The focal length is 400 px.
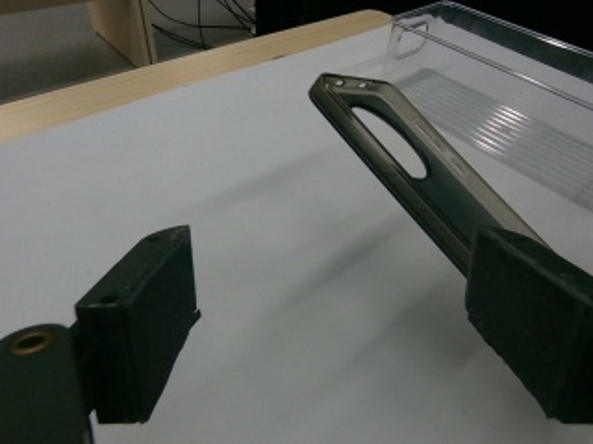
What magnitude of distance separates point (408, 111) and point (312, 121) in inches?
6.85

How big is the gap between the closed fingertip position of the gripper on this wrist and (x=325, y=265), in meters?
0.15

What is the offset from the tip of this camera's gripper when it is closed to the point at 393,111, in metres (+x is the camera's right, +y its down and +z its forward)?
(0.041, -0.066, 0.098)

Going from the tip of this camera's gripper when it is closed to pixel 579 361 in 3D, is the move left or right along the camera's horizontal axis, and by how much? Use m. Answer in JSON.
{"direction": "right", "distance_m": 0.037}

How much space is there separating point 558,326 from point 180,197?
0.862ft

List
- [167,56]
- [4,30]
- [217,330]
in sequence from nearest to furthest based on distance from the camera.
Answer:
[217,330], [167,56], [4,30]

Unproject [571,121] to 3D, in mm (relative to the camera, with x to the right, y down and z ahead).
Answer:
(253, -93, 366)

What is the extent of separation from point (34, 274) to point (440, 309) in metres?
0.25

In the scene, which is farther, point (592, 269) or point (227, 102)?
point (227, 102)

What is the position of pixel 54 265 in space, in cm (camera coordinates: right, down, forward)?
(-14.8, 2.7, 24.5)

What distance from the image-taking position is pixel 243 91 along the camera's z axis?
0.40m

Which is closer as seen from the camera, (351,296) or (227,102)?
(351,296)

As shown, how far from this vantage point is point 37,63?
1738mm

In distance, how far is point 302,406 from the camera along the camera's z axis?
201mm

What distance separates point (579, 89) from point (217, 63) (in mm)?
374

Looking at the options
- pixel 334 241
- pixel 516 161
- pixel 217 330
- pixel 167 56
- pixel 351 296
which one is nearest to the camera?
pixel 217 330

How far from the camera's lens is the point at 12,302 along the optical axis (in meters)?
0.23

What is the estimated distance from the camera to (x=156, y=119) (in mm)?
358

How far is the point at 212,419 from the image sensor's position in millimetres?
193

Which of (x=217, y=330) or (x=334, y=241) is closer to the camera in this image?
(x=217, y=330)

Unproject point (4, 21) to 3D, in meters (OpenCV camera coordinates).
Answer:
(-1.441, -0.994, 1.975)

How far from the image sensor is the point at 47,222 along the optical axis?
26.7 centimetres

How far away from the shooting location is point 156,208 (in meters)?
0.28

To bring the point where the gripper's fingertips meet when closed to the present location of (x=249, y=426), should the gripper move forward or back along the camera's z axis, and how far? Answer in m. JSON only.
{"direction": "forward", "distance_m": 0.079}

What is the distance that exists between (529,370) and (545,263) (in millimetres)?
21

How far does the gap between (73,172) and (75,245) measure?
74 mm

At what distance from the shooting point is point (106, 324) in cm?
6.7
